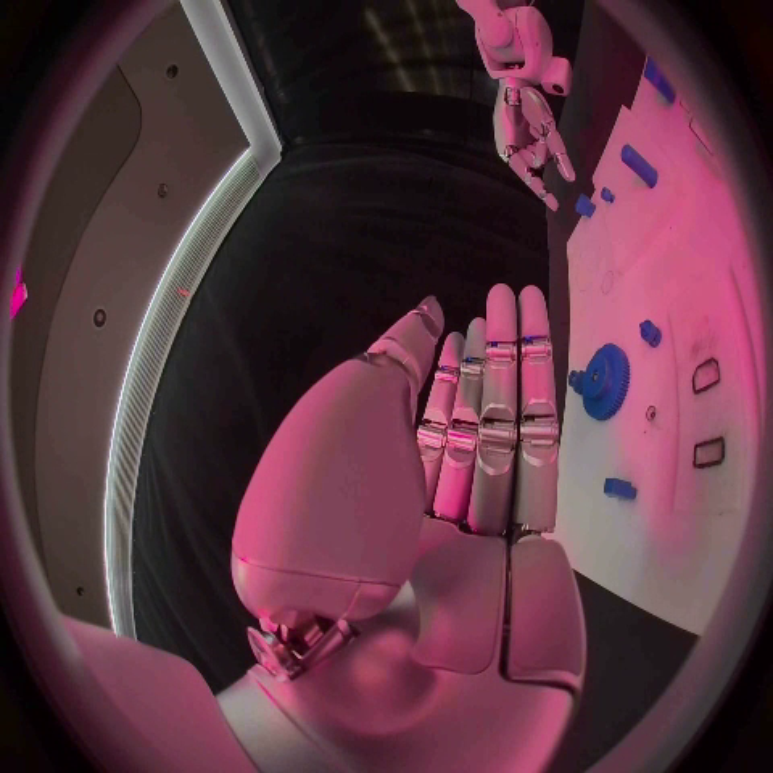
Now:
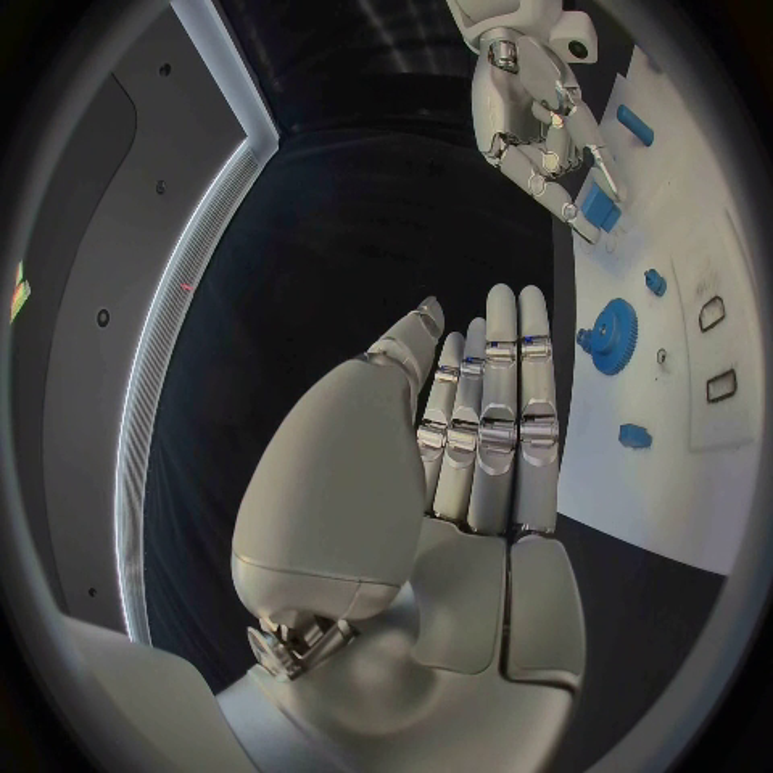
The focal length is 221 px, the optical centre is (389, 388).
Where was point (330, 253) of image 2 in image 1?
[328, 268]
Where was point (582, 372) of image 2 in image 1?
[572, 415]
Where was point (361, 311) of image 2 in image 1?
[356, 329]
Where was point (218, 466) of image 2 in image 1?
[210, 474]
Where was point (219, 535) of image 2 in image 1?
[210, 543]
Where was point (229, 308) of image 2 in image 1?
[226, 316]
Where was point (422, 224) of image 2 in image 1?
[420, 243]
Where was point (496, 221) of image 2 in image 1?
[494, 242]
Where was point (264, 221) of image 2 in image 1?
[264, 230]
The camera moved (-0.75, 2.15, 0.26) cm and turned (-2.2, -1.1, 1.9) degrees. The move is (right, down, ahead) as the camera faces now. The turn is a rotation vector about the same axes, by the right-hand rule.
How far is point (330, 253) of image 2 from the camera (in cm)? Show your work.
Same point in image 1: (328, 268)
Lens distortion: too large to triangulate
Depth by eye ≈ 71.7 cm
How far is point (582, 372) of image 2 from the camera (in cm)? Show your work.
Same point in image 1: (572, 415)
Lens distortion: too large to triangulate
Depth by eye ≈ 19.8 cm
